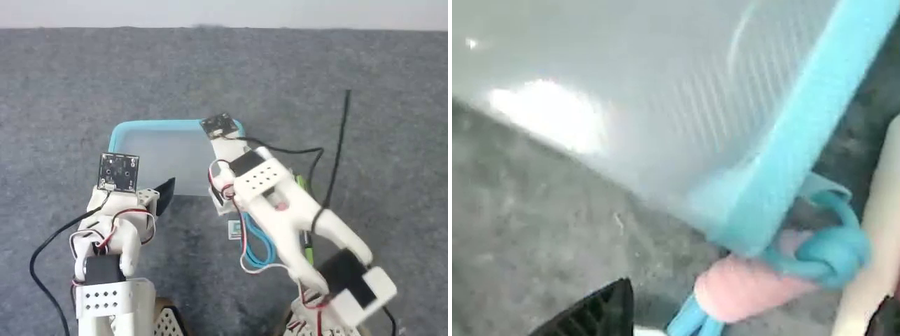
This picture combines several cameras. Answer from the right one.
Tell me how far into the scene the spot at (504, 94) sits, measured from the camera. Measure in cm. 13.6 centimeters.
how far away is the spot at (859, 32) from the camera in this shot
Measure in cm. 11.1 centimeters.
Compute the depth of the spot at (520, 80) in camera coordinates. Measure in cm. 13.5 centimeters.
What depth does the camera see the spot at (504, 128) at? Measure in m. 0.141 meters.
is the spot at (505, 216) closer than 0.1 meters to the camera No.
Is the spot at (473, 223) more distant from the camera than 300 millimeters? No.
